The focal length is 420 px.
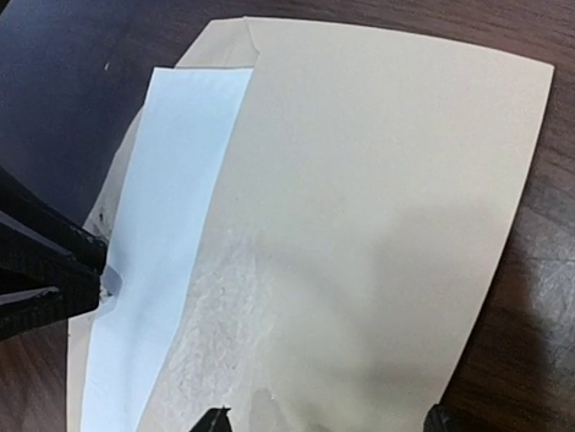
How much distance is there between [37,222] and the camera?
147 millimetres

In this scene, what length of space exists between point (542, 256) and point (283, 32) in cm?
11.0

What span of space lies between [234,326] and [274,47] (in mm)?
95

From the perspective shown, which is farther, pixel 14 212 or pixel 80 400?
pixel 80 400

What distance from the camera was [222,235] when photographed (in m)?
0.133

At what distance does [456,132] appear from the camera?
101 millimetres

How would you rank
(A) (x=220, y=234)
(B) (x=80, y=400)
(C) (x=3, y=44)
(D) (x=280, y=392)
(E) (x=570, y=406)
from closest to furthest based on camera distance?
(E) (x=570, y=406) < (D) (x=280, y=392) < (A) (x=220, y=234) < (B) (x=80, y=400) < (C) (x=3, y=44)

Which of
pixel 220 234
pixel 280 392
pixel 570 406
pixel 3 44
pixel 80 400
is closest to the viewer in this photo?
pixel 570 406

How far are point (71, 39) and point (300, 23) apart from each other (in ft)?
0.603

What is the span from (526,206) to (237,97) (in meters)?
0.100

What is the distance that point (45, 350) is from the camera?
0.187 meters

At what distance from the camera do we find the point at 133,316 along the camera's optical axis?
0.492ft

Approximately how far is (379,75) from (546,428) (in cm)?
10.7

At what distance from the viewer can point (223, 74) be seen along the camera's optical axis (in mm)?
147

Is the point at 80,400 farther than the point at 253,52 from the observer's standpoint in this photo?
Yes

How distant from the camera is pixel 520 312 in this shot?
87 millimetres

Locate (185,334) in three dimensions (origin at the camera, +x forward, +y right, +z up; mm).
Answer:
(135, -35, -40)

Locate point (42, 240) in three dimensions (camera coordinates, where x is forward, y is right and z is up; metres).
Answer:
(0.155, -0.104, -0.011)

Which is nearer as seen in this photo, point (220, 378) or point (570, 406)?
point (570, 406)

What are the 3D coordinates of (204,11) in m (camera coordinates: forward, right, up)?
(0.164, -0.037, 0.088)

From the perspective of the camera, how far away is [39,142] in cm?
22.6

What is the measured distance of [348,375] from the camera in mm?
105

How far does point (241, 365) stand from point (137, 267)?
0.059 metres
